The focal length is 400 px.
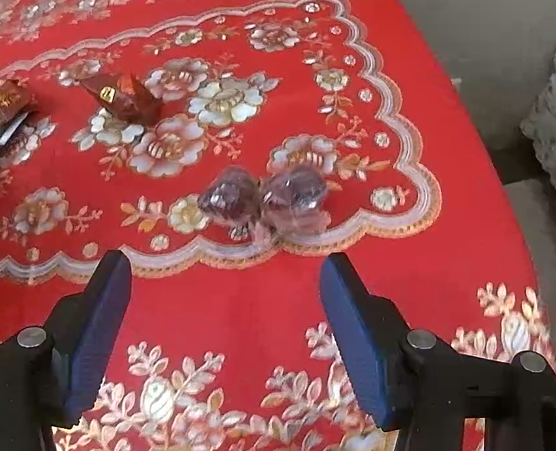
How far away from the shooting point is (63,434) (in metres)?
0.195

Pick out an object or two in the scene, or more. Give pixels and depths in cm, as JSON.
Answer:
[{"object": "dark red wrapper", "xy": [127, 97], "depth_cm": 27.5}]

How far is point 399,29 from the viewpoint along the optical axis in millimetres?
332

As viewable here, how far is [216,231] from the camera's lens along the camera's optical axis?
254mm

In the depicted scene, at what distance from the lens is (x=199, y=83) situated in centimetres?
32.1

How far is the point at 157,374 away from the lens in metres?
0.214

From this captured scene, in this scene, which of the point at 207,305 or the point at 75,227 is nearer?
the point at 207,305

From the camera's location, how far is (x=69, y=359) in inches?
2.92

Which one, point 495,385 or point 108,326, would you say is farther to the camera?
point 108,326

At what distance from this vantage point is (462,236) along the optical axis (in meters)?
0.235

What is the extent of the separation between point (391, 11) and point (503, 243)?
0.825 feet

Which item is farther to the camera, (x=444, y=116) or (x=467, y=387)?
(x=444, y=116)

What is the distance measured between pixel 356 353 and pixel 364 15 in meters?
0.347

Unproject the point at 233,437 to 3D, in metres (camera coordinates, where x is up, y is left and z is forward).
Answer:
(-0.115, 0.020, 0.195)

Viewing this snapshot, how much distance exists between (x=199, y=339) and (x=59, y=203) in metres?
0.154

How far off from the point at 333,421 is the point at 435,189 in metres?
0.156

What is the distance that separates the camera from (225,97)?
0.310 m

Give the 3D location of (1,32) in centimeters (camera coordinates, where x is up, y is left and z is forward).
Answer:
(26.5, 38.9, 42.3)
